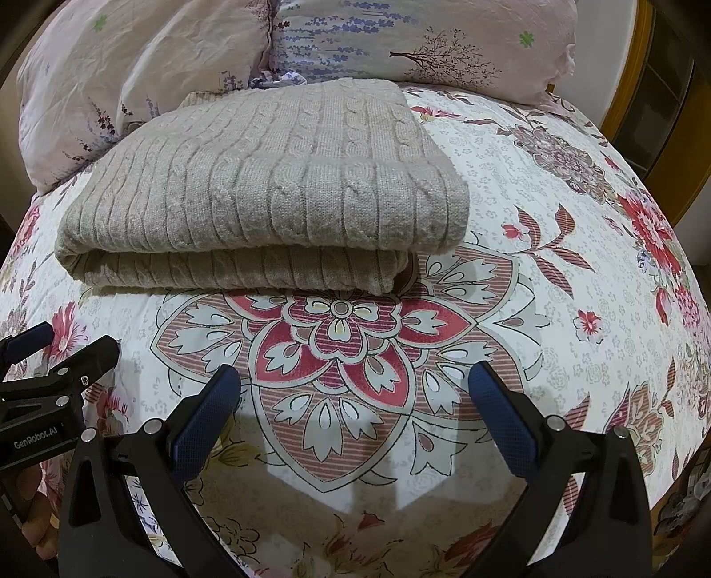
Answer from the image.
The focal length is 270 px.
Question: is the folded beige sweater at <266, 190> more distant from the lens than pixel <358, 306>
Return a boolean. If it isn't there, say "none".
Answer: false

Question: Along the viewing direction, how far away is the floral-sheeted bed at <555, 248>, in cm? If it isn't there, say "none".
Answer: 12.8 cm

